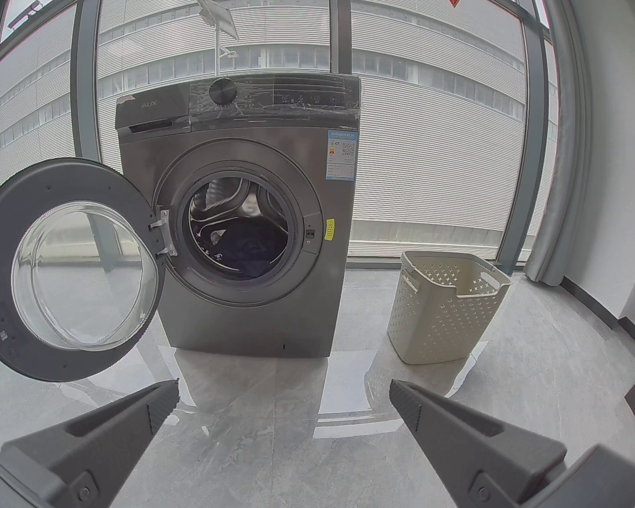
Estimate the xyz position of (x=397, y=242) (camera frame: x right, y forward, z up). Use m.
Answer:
(0.528, 1.490, 0.082)

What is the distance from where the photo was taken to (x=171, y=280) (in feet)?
1.867

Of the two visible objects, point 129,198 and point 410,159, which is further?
point 410,159

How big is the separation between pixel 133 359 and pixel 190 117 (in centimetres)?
82.4

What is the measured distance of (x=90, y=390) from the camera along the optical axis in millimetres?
434

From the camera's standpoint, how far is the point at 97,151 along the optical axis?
92.0 cm

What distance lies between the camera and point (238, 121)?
430 millimetres

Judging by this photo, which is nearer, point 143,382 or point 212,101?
point 212,101

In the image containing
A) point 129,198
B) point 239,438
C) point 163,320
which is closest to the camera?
point 129,198

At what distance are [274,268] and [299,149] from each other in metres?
0.305

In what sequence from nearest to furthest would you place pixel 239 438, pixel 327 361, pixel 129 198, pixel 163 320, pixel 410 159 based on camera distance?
pixel 129 198
pixel 239 438
pixel 163 320
pixel 327 361
pixel 410 159

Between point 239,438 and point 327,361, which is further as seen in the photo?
point 327,361

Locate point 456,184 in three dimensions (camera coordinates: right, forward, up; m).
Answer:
(0.916, 1.365, 0.451)

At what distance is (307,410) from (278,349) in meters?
0.223

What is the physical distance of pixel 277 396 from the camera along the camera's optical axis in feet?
1.990

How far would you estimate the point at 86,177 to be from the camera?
0.965 ft

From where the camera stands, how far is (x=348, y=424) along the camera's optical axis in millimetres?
543

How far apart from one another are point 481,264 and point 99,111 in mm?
2162

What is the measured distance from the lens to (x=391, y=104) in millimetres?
1117

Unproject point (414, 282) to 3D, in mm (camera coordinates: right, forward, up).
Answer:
(311, 703, -86)

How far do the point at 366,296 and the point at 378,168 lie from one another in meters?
0.718

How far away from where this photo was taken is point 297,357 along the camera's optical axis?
29.20 inches

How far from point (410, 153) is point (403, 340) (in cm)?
103.3
